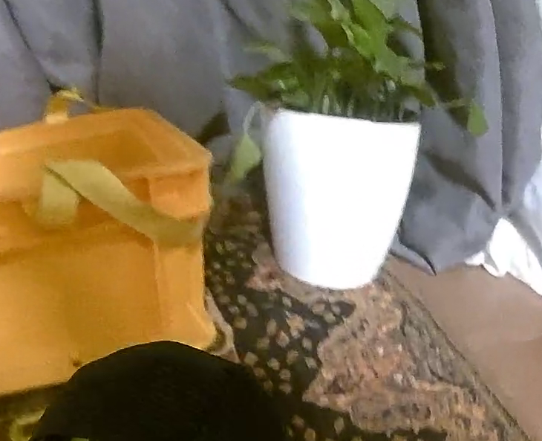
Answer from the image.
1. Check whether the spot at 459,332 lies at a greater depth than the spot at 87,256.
yes
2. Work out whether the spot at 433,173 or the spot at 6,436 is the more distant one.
the spot at 433,173
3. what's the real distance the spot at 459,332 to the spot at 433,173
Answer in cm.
17.4 cm
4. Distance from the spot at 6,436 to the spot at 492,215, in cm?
46.8 cm
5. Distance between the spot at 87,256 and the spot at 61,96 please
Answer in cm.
19.3 cm
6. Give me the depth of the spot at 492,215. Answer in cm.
43.4 cm
